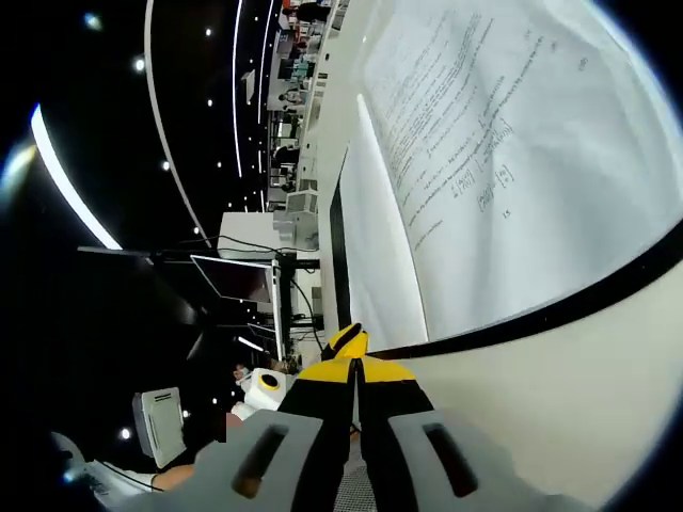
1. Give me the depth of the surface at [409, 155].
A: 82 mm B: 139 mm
B
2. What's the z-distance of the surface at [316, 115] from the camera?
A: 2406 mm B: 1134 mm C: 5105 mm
A
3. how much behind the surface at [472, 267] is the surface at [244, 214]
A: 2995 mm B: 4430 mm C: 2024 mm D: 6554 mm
B
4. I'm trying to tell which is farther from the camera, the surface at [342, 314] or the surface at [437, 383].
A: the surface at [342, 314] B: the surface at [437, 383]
A
